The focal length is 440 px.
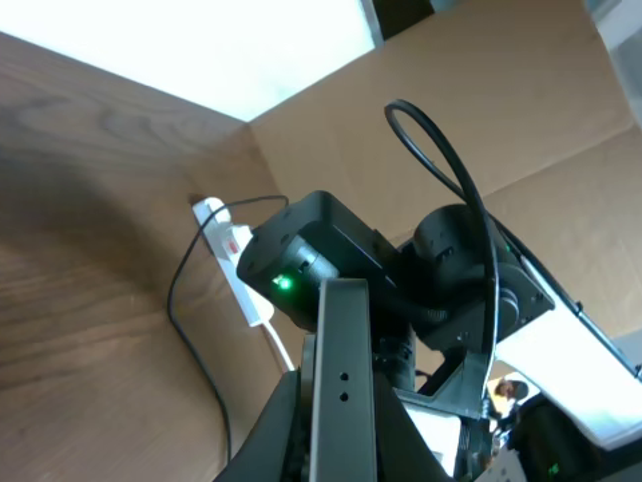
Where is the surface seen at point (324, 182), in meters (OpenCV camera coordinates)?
(0.009, -0.139, 1.045)

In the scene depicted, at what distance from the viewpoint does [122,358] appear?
1.401 ft

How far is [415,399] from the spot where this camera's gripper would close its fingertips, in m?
0.072

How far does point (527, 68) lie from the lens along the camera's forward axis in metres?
0.891

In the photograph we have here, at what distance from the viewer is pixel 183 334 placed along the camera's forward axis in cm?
52.3

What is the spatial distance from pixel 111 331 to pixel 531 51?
92.6 centimetres

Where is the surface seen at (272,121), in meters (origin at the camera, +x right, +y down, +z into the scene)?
(-0.117, -0.290, 1.064)

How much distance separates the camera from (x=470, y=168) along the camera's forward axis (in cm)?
95.1

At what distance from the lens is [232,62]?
775 mm

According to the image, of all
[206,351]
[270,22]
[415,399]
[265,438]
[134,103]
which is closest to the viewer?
[265,438]

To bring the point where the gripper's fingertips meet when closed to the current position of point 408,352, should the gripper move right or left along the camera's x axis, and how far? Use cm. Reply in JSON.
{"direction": "right", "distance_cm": 4.6}

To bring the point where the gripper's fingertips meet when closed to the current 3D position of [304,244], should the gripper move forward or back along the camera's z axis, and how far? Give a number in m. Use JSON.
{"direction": "forward", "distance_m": 0.142}

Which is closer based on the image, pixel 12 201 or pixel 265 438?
pixel 265 438

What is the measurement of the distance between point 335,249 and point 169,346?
1.084ft

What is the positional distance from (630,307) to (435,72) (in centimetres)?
66.3

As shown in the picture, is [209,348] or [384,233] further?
[384,233]

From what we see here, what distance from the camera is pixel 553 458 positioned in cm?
35.9

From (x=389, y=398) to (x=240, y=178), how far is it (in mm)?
854

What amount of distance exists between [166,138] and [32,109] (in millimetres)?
240

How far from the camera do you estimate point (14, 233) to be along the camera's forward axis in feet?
1.252

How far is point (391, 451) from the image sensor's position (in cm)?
6.1

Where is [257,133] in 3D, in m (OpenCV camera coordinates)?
(-0.154, -0.263, 1.076)

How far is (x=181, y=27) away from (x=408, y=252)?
0.516m

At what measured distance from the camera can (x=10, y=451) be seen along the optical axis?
30.6cm

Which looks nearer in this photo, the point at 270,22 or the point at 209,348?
the point at 209,348

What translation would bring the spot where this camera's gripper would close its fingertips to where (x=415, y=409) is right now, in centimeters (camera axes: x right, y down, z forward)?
(2.9, 2.6, 5.8)

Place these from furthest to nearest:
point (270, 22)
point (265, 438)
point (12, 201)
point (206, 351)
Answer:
point (270, 22), point (206, 351), point (12, 201), point (265, 438)
